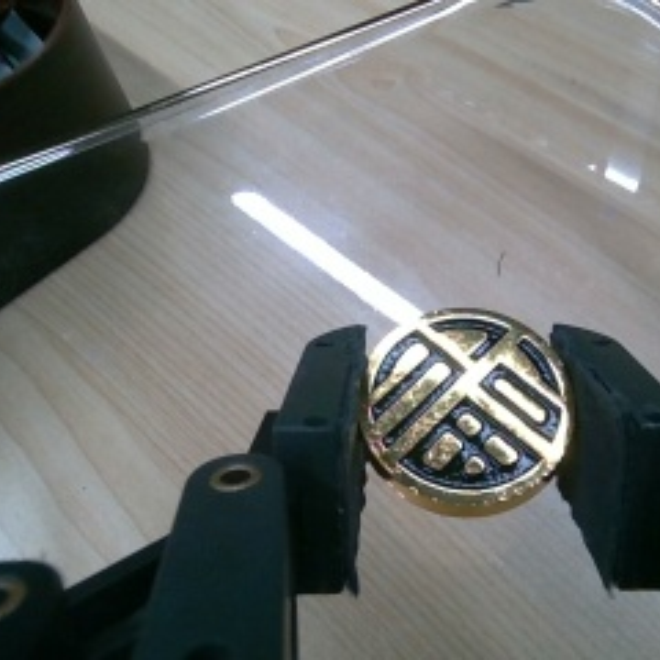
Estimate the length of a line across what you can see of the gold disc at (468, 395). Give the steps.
Actual size ≈ 3.1 cm
Endpoints: (454, 512), (479, 313)
Size in pixels = √((479 - 454)² + (512 - 313)²) = 201 px
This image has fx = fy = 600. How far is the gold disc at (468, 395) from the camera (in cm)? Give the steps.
Distance = focal length × actual size / size in pixels = 600 × 3.1 / 201 = 9.3 cm
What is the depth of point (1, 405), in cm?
17.9
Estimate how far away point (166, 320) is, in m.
0.193
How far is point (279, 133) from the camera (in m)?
0.234
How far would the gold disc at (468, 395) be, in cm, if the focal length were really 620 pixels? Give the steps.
Distance = focal length × actual size / size in pixels = 620 × 3.1 / 201 = 9.6 cm
